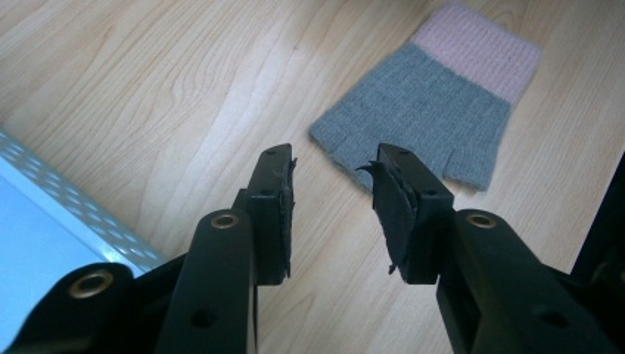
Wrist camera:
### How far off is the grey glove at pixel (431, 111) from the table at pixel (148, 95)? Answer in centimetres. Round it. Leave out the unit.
20

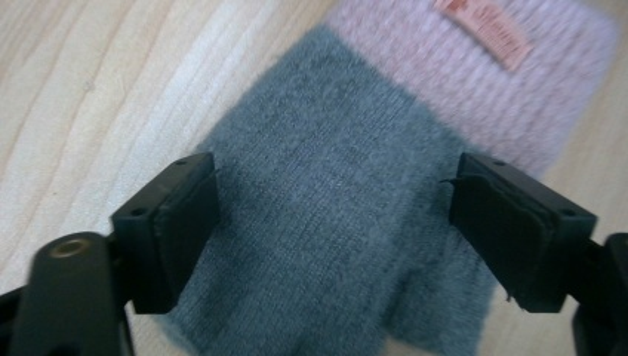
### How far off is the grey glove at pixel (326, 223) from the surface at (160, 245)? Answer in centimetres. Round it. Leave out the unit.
5

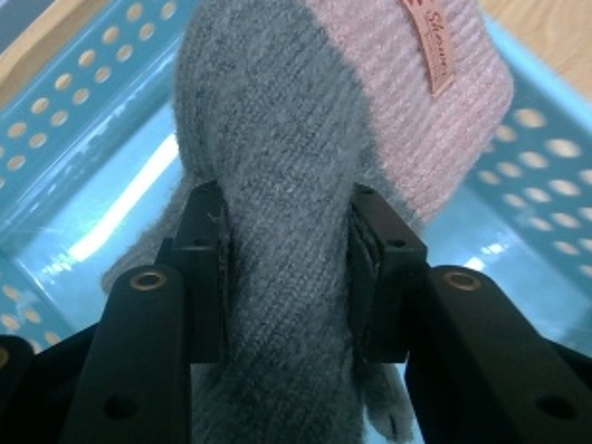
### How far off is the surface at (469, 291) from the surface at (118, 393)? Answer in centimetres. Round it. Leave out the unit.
6

